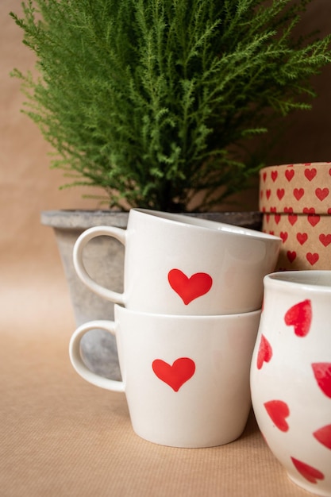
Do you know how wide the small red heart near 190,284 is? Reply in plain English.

It's about 2.5 centimetres across.

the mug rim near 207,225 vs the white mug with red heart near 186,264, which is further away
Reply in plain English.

Looks like the mug rim.

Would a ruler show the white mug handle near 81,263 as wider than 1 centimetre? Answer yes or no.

Yes

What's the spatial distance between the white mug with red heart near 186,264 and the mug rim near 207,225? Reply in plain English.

8.6 centimetres or so.

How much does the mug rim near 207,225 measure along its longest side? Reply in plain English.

Best guess, 10.0 centimetres.

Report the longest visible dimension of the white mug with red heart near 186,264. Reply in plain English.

It comes to about 11.7 centimetres.

